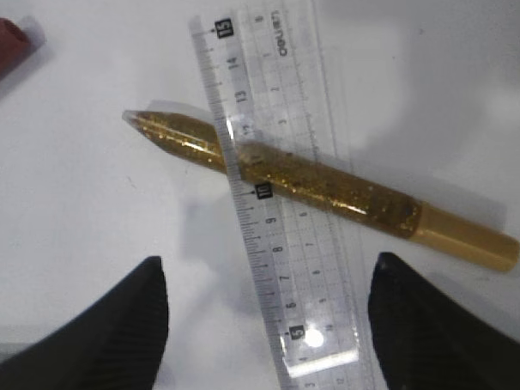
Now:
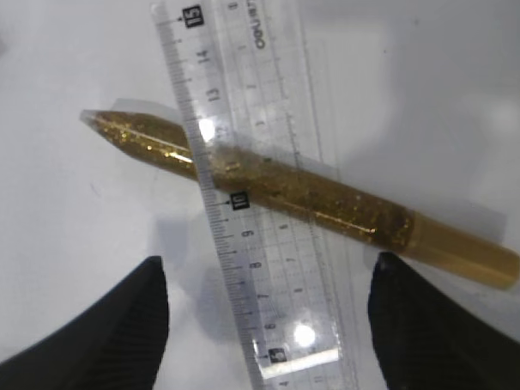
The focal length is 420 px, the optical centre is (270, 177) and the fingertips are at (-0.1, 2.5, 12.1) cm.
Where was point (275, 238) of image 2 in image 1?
[295, 224]
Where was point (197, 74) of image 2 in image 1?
[227, 78]
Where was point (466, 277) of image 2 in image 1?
[470, 262]
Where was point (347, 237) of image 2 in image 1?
[361, 224]
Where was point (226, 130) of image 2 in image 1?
[252, 127]
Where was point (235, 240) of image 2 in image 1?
[259, 226]
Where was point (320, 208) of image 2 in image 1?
[336, 197]
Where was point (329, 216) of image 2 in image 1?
[345, 205]
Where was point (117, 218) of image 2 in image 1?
[152, 208]
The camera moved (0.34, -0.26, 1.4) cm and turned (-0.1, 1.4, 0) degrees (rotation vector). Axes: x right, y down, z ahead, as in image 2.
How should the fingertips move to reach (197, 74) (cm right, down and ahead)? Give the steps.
In image 1: (227, 78)
Lens distortion: small
Corrected for the turn = (227, 78) rotated by (0.1, -1.4, 0) degrees = (217, 77)
Disparity in x = 217 − 197 = 20 px
Pixels from centre = 217 − 270 = -53 px
Depth = (focal length × move right − pixels from centre × move ahead) ÷ disparity = (420 × 0.34 − (-53) × 1.4) ÷ 20 = (142.8 − (-74.2)) ÷ 20 = 217 ÷ 20 = 10.8 cm
Right of the camera = (x − centre x) × depth ÷ focal length = (197 − 270) × 10.8 ÷ 420 = -1.9 cm
Down from the camera = (y − centre y) × depth ÷ focal length = (74 − 177) × 10.8 ÷ 420 = -2.6 cm
From the fingertips = (right, down, depth) − fingertips = (-1.9, -2.6, 10.8) − (-0.1, 2.5, 12.1) = (-1.8, -5.1, -1.3) cm
Between the fingers? no
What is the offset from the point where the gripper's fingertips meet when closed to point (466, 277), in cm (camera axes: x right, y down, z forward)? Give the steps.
In image 1: (470, 262)
Lens distortion: small
Corrected for the turn = (470, 262) rotated by (0.1, -1.4, 0) degrees = (457, 260)
Disparity in y = 260 − 277 = -17 px
Pixels from centre = 260 − 177 = 83 px
Depth = (focal length × move down − pixels from centre × move ahead) ÷ disparity = (420 × (-0.26) − 83 × 1.4) ÷ (-17) = (-109.2 − 116.2) ÷ (-17) = -225.4 ÷ (-17) = 13.3 cm
Right of the camera = (x − centre x) × depth ÷ focal length = (466 − 270) × 13.3 ÷ 420 = 6.2 cm
Down from the camera = (y − centre y) × depth ÷ focal length = (277 − 177) × 13.3 ÷ 420 = 3.2 cm
From the fingertips = (right, down, depth) − fingertips = (6.2, 3.2, 13.3) − (-0.1, 2.5, 12.1) = (6.3, 0.7, 1.2) cm
Between the fingers? no
